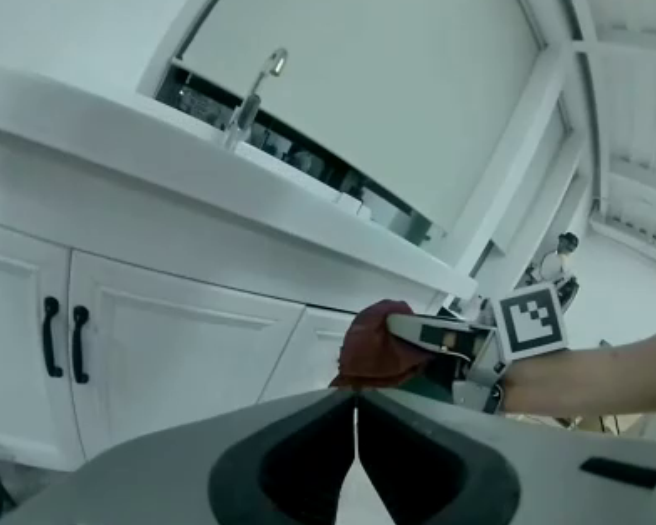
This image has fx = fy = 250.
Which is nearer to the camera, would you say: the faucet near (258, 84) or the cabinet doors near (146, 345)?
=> the cabinet doors
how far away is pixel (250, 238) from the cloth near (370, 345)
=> 18.9cm
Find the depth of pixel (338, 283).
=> 37.5cm
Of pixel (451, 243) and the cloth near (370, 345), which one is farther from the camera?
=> pixel (451, 243)
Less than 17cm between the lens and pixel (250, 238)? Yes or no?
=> no
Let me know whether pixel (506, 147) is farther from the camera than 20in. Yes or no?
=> yes
